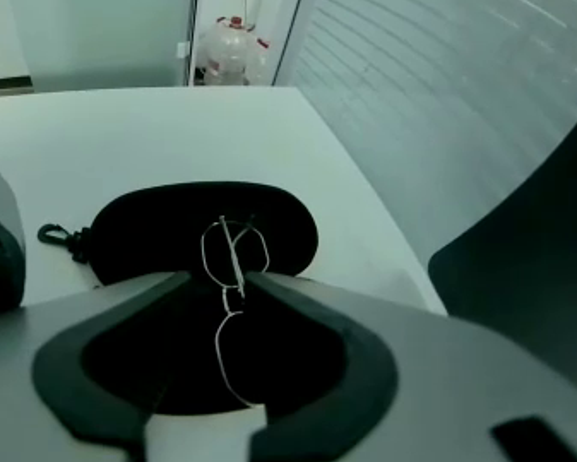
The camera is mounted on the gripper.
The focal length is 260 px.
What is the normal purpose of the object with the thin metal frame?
Correcting or aiding vision
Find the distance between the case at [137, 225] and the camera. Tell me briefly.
Estimated at 16.1 cm.
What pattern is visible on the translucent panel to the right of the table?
Parallel stripes
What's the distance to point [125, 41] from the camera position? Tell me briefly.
I'd say 80.5 cm.
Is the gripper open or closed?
The gripper is open.
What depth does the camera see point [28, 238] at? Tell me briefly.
The camera is 14.0 cm from point [28, 238].
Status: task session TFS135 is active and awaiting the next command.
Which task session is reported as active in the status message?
The active task session is TFS135.
